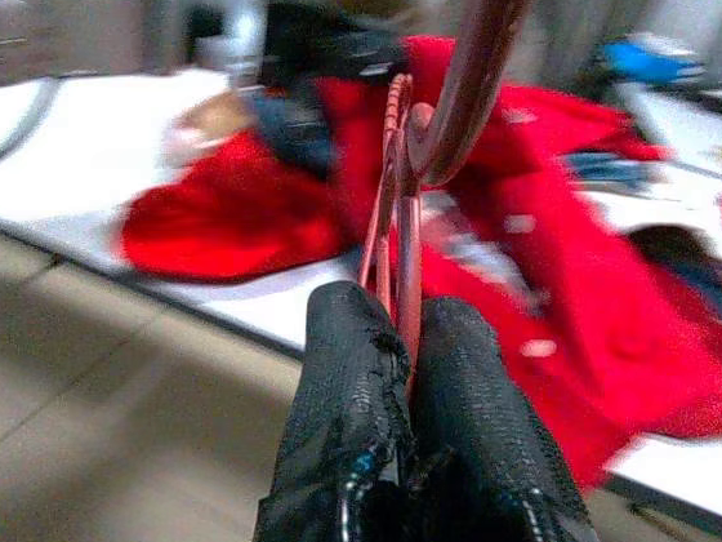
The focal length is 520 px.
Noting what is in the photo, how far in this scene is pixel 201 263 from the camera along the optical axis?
34.4 centimetres

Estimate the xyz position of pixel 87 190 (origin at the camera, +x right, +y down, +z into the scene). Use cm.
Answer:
(-21.7, -6.4, 40.9)

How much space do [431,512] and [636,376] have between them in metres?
0.246

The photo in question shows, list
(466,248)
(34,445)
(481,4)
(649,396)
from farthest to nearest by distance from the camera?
(34,445) → (466,248) → (649,396) → (481,4)

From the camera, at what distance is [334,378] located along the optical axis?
6.4 centimetres

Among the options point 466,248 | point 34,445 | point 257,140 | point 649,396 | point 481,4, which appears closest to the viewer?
point 481,4

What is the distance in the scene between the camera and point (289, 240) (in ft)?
1.250

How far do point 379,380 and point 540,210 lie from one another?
10.77 inches

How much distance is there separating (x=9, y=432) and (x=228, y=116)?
808 millimetres

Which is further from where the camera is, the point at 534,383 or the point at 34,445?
the point at 34,445

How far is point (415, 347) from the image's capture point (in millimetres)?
80

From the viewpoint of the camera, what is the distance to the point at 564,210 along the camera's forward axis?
12.21 inches

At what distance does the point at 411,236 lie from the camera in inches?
3.44

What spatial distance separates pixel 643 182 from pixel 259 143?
0.324m

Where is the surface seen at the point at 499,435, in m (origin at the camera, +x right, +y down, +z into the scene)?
(0.016, 0.019, 0.059)

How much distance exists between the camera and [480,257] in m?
0.328

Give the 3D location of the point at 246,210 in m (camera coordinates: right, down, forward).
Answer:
(-0.087, -0.045, 0.394)

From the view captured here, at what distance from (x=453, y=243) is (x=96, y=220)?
256mm

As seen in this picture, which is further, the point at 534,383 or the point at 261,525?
the point at 534,383

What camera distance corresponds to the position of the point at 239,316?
32.4cm

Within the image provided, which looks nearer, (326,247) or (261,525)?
(261,525)

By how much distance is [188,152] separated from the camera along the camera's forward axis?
475 mm
